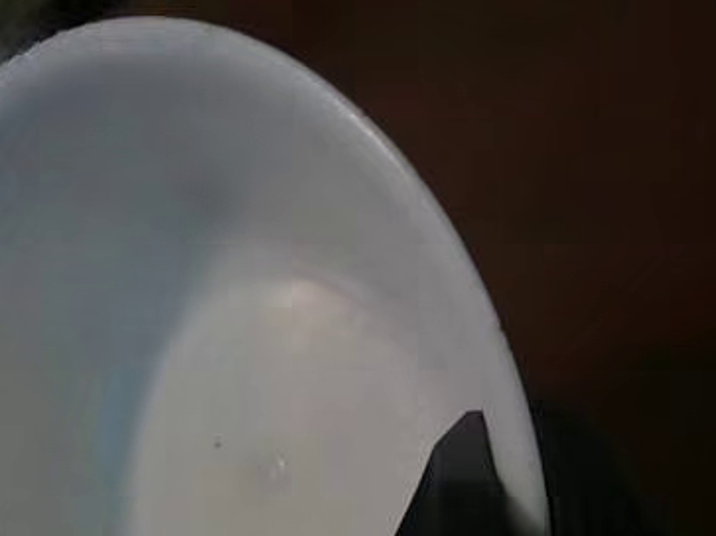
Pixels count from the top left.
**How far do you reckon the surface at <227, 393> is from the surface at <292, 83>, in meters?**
Looks like 0.069 m.

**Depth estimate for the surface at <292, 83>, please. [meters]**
Estimated at 0.094 m.

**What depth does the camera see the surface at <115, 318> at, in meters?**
0.153 m or so.

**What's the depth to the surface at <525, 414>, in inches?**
Approximately 3.1 in.

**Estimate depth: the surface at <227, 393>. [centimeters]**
The depth is 14.4 cm.

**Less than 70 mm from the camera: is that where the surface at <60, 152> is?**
no

